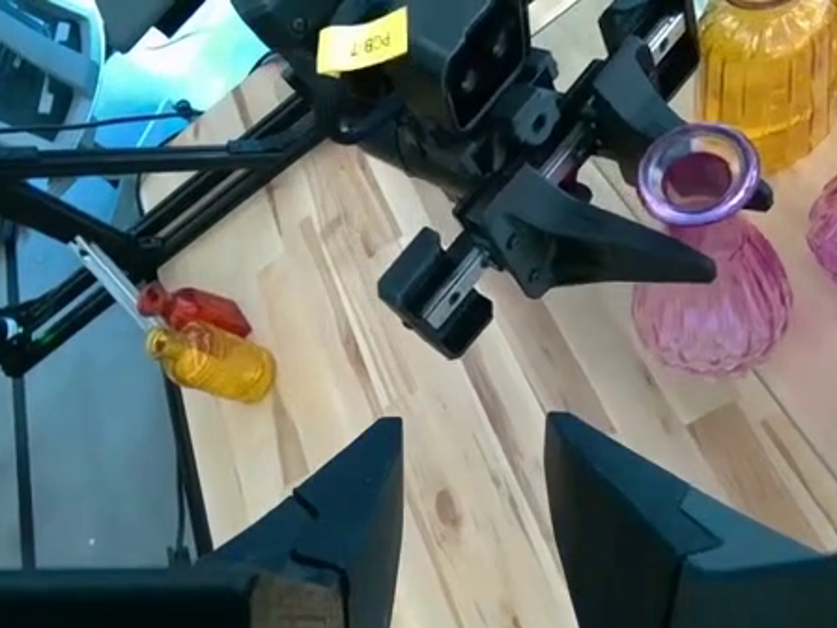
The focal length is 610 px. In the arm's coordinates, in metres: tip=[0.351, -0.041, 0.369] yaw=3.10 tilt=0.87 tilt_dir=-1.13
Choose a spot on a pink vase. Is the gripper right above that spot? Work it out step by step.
Pink vase: at (710, 326)
Where the gripper would land: (698, 544)
Offset right in the picture ≈ 0.038 m
Offset up in the picture ≈ 0.079 m
Picture right, in the arm's axes = (cos(yaw), sin(yaw)) = (cos(3.10), sin(3.10)) = (-0.999, 0.042)
Picture up, in the arm's axes = (-sin(yaw), cos(yaw)) = (-0.042, -0.999)
Move = offset right × picture right + offset up × picture up = 0.038 × (-0.999, 0.042) + 0.079 × (-0.042, -0.999) = (-0.041, -0.077) m
New position = tip + move = (0.351, -0.041) + (-0.041, -0.077) = (0.310, -0.118) m
Length of the move = √((-0.041)² + (-0.077)²) = 0.087 m
Lined up (within 0.02 m)? 0.087 ≥ 0.02, so no
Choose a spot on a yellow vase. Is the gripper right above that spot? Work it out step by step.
Yellow vase: at (768, 38)
Where the gripper would land: (698, 544)
Offset right in the picture ≈ 0.081 m
Offset up in the picture ≈ 0.191 m
Picture right, in the arm's axes = (cos(yaw), sin(yaw)) = (cos(3.10), sin(3.10)) = (-0.999, 0.042)
Picture up, in the arm's axes = (-sin(yaw), cos(yaw)) = (-0.042, -0.999)
Move = offset right × picture right + offset up × picture up = 0.081 × (-0.999, 0.042) + 0.191 × (-0.042, -0.999) = (-0.089, -0.187) m
New position = tip + move = (0.351, -0.041) + (-0.089, -0.187) = (0.262, -0.228) m
Length of the move = √((-0.089)² + (-0.187)²) = 0.207 m
Lined up (within 0.02 m)? 0.207 ≥ 0.02, so no
